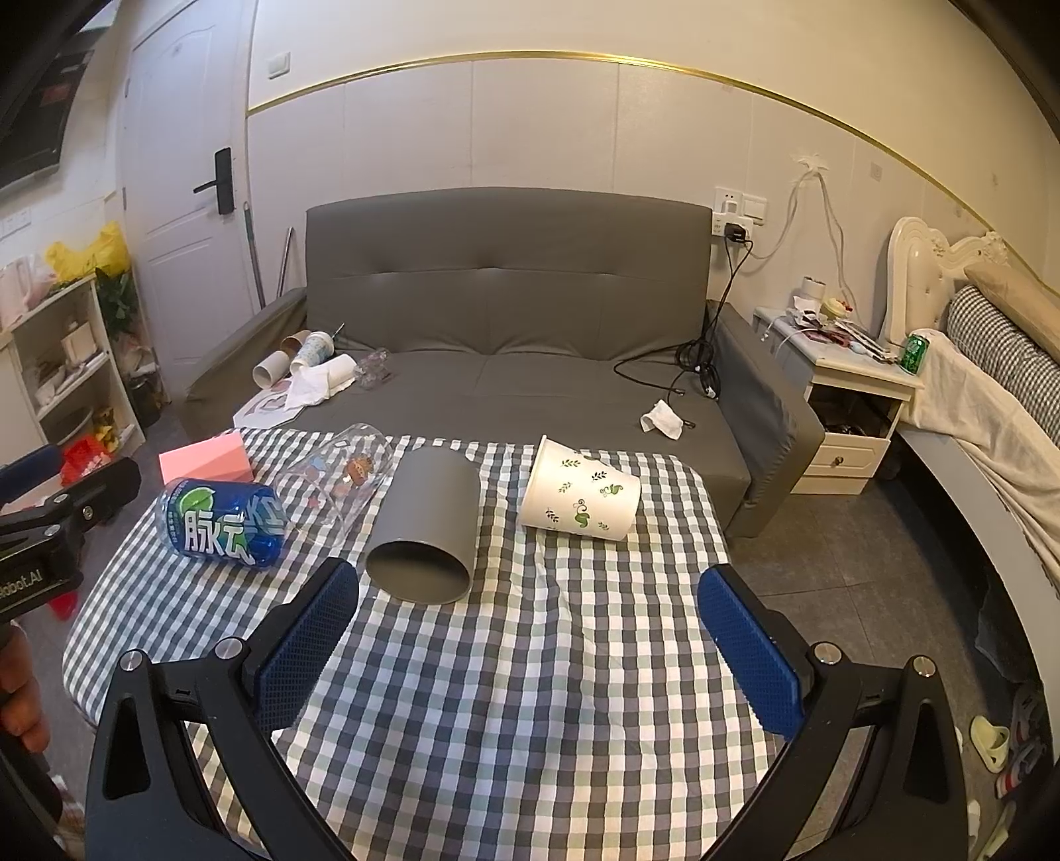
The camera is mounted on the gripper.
Prompt: Suppose the picture is mirrored top-to-bottom. Is the white nightstand near (829, 384) then to the left or right of the bottle near (230, 521)?
Options: right | left
Response: right

Prompt: To protect a centred gripper from the white nightstand near (829, 384), on which side should a bumper pad go, left or right?
Options: right | left
Response: right

Prompt: In photo terms, if a rope tied to the bottle near (230, 521) is pulled rightwards, does the bottle near (230, 521) move toward the centre or away from the centre?
Options: away from the centre | toward the centre
Response: toward the centre

